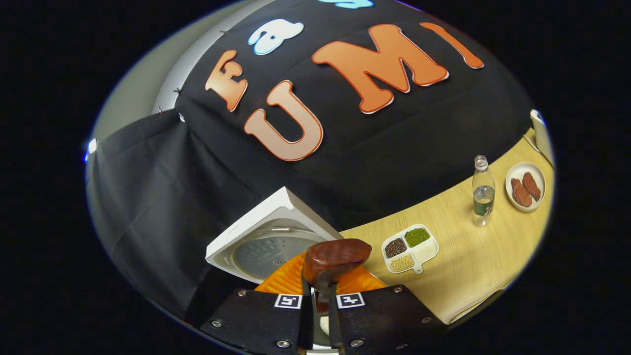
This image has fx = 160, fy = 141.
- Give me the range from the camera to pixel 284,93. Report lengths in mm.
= 491
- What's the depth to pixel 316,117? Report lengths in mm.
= 525
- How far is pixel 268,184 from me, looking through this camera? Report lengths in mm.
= 853
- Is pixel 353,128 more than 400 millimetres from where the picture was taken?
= Yes
